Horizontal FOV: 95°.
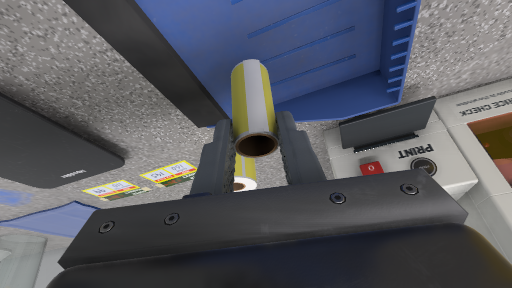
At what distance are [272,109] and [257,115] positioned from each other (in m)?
0.017

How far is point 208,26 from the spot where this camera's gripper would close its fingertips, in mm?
91

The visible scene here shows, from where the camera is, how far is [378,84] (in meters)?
0.231

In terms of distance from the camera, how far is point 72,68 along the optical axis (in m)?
0.210

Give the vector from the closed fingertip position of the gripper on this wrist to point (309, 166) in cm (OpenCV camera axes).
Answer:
(2.4, 2.1, -6.0)

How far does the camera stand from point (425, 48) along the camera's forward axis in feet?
0.743

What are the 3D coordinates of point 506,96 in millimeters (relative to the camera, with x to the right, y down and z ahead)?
(273, -52, 258)

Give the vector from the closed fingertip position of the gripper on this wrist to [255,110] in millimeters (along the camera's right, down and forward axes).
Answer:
(0, -9, -19)

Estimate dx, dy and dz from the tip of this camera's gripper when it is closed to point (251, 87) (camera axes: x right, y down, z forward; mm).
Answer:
(-2, -26, -8)

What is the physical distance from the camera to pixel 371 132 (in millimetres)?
269

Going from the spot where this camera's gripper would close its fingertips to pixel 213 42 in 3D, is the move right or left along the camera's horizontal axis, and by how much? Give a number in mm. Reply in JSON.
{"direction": "left", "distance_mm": 35}

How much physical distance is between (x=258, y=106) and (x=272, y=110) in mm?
13

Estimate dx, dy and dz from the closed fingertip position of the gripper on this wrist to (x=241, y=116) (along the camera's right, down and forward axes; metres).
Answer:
(-0.008, -0.006, -0.017)

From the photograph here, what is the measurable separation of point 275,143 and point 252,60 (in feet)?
0.213

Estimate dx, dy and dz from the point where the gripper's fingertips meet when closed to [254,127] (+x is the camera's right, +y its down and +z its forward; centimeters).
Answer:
(0.0, 0.1, -2.6)

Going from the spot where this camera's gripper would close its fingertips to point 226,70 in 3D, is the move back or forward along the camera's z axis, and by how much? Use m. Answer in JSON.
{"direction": "forward", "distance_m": 0.058}

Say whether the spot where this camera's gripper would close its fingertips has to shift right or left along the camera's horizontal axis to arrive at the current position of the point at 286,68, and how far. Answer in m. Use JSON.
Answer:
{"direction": "right", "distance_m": 0.030}

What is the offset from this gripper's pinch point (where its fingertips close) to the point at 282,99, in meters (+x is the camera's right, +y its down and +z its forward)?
(0.030, -0.038, 0.099)

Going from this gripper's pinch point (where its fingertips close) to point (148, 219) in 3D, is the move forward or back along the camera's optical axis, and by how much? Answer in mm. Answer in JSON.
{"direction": "back", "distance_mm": 90}

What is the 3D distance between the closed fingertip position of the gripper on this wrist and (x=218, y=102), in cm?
10.7
